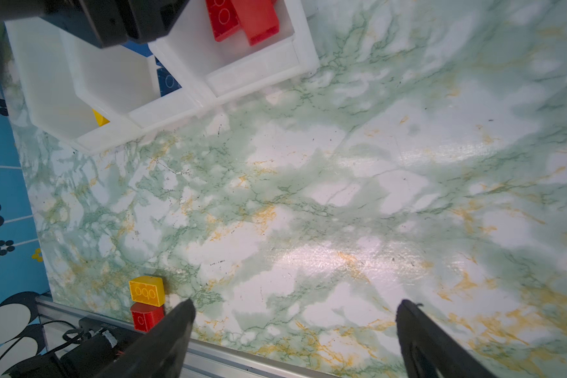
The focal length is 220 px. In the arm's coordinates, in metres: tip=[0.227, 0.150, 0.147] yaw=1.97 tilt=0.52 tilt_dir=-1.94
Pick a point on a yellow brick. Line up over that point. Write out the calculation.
Yellow brick: at (146, 291)
Going straight down, the gripper lands at: (341, 227)
Offset right in the image ≈ -0.290 m
Offset up in the image ≈ -0.121 m
Image right, in the arm's axes = (cos(yaw), sin(yaw)) = (cos(1.97), sin(1.97)) = (-0.389, 0.921)
Image up, in the arm's axes = (-sin(yaw), cos(yaw)) = (-0.921, -0.389)
Move = offset right × image right + offset up × image up = -0.290 × (-0.389, 0.921) + (-0.121) × (-0.921, -0.389) = (0.224, -0.220) m
New position = tip + move = (0.227, 0.150) + (0.224, -0.220) = (0.451, -0.070) m
Distance to move = √(0.224² + (-0.220)²) = 0.314 m
Lined up to begin with (within 0.02 m)? 0.314 ≥ 0.02, so no
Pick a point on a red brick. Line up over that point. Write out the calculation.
Red brick: at (147, 318)
Going straight down, the gripper lands at: (341, 227)
Offset right in the image ≈ -0.292 m
Offset up in the image ≈ -0.162 m
Image right, in the arm's axes = (cos(yaw), sin(yaw)) = (cos(1.97), sin(1.97)) = (-0.389, 0.921)
Image up, in the arm's axes = (-sin(yaw), cos(yaw)) = (-0.921, -0.389)
Move = offset right × image right + offset up × image up = -0.292 × (-0.389, 0.921) + (-0.162) × (-0.921, -0.389) = (0.263, -0.206) m
New position = tip + move = (0.227, 0.150) + (0.263, -0.206) = (0.490, -0.056) m
Distance to move = √(0.263² + (-0.206)²) = 0.334 m
Lined up to begin with (within 0.02 m)? 0.334 ≥ 0.02, so no
